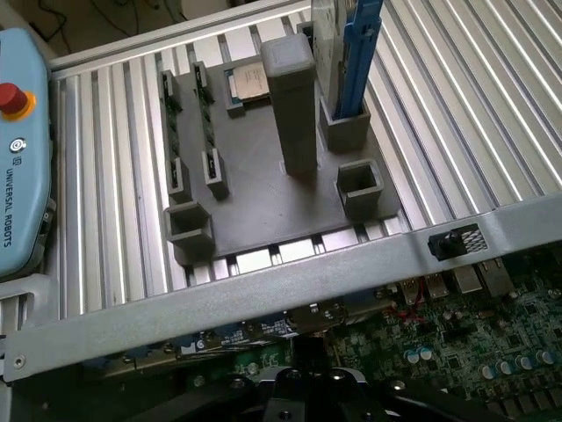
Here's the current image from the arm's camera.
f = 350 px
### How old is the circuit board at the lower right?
Can't tell from the photo.

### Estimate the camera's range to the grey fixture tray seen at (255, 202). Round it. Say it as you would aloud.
thirty-three centimetres

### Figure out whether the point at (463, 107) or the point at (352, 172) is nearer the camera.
the point at (352, 172)

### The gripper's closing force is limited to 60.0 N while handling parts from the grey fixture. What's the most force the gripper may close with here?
The gripper may close with at most 60.0 N.

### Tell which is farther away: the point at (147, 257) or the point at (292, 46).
the point at (147, 257)

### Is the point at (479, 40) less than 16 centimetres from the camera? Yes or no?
no

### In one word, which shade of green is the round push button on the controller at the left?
Red

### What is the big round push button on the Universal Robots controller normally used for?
Stopping the robot in an emergency.

